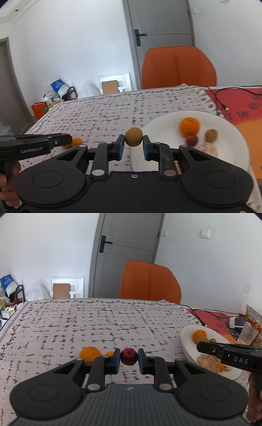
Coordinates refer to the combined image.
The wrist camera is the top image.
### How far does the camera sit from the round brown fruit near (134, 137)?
Approx. 12.7 centimeters

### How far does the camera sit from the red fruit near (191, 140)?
Approx. 19.8 centimeters

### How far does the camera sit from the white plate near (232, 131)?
Approx. 17.4 centimeters

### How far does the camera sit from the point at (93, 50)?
Approx. 152.7 centimeters

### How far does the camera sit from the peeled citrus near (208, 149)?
Approx. 17.2 centimeters

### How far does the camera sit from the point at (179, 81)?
Approx. 71.2 centimeters

